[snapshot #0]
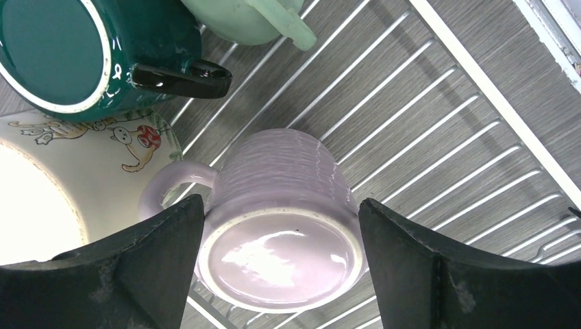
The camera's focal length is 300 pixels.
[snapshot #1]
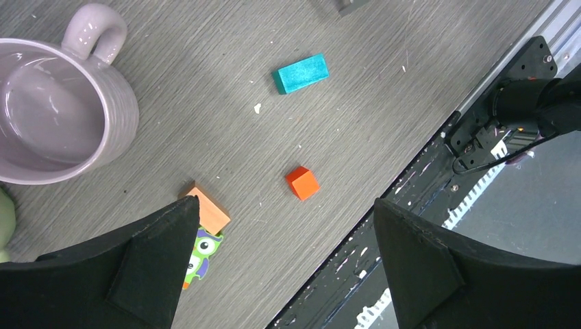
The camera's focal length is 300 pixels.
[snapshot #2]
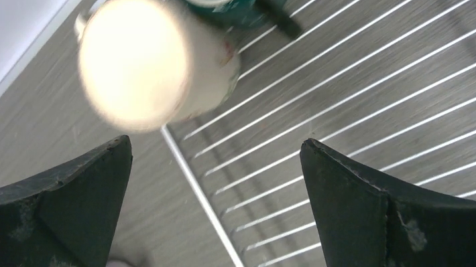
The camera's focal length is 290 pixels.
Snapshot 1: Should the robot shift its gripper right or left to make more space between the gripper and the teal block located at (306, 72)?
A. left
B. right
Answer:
A
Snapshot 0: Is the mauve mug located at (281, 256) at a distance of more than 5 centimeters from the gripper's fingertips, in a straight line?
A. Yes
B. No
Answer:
B
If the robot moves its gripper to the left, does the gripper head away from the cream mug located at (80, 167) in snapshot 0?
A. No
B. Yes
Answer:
A
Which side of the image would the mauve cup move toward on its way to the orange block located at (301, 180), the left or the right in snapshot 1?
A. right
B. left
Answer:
A
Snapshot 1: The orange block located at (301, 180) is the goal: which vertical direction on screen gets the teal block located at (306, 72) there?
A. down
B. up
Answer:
A
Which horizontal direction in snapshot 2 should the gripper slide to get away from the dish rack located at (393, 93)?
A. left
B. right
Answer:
A
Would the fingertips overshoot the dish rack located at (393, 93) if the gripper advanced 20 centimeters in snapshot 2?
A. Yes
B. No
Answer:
A
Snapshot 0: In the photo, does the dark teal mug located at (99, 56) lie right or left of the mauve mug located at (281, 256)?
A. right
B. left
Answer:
B
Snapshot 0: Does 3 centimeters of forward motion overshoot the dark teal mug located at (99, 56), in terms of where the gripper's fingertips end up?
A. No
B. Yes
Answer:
A
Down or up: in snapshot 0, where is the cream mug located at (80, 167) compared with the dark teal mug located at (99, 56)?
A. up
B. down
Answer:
B
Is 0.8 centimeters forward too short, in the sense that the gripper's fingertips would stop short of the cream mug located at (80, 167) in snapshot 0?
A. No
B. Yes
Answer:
B
